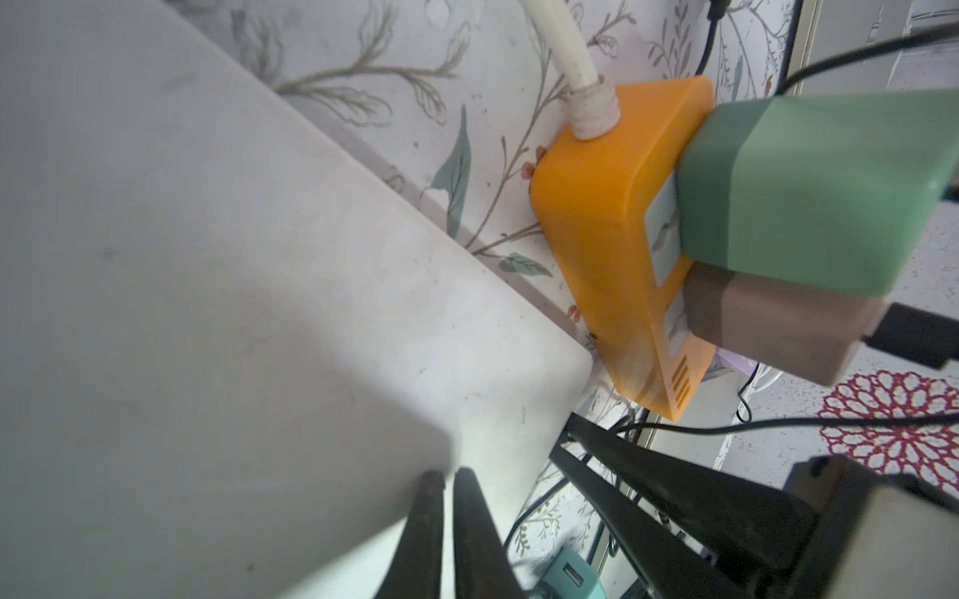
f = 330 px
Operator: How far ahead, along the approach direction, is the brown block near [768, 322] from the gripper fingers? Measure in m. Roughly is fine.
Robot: around 0.03 m
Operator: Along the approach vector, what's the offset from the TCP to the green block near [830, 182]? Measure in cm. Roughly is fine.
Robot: around 1 cm
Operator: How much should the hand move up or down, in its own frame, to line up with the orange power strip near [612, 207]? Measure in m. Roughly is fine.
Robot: up 0.07 m
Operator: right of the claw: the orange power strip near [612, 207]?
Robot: yes
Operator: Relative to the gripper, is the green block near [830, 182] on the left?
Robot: no
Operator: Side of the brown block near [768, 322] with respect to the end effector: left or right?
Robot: right
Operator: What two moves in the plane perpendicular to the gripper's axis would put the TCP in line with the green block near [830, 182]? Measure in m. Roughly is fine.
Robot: right 0.08 m / up 0.08 m
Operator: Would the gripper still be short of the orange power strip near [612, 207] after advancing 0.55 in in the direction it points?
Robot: yes
